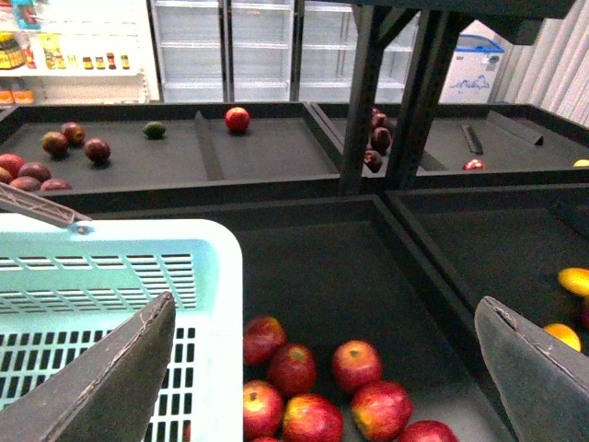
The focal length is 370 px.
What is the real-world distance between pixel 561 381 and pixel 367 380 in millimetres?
496

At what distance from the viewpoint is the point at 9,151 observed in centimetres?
100.8

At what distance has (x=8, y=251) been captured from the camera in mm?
312

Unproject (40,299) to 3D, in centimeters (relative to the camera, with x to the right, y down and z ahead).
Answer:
(-26.4, 7.7, 37.6)

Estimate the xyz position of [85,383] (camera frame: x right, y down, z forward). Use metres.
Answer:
(-0.038, 0.029, 0.066)

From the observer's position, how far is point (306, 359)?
1.694ft

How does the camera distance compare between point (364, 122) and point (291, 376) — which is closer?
point (291, 376)

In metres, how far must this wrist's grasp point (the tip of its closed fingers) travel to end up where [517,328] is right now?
0.047

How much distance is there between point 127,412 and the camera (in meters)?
0.077

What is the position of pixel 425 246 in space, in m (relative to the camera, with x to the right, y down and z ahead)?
(0.282, 0.045, 0.789)

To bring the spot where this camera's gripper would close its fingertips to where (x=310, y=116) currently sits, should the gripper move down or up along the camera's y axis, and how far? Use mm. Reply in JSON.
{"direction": "up", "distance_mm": 358}

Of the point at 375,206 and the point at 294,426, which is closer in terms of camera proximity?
the point at 294,426

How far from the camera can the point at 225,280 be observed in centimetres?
28.5

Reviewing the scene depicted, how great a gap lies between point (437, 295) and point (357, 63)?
1.652ft

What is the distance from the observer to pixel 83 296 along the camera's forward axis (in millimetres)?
376

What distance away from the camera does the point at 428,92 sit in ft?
2.707

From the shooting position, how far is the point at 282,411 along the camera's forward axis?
471mm

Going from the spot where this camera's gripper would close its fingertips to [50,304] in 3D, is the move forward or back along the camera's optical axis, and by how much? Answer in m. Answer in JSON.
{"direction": "forward", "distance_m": 0.284}

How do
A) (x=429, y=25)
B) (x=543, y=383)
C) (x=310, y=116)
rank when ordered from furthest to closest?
(x=310, y=116) > (x=429, y=25) > (x=543, y=383)

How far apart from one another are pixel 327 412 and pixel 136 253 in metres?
0.313

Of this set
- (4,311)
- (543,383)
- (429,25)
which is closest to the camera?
(543,383)

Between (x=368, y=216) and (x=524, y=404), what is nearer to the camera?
(x=524, y=404)

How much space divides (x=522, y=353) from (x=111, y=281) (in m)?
0.357

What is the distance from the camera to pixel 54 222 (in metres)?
0.275

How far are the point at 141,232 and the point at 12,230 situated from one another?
9.7 centimetres

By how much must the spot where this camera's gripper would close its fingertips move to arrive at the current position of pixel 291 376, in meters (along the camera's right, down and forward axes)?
(-0.013, 0.183, 0.398)

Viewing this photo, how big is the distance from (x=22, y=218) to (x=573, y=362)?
35.7 centimetres
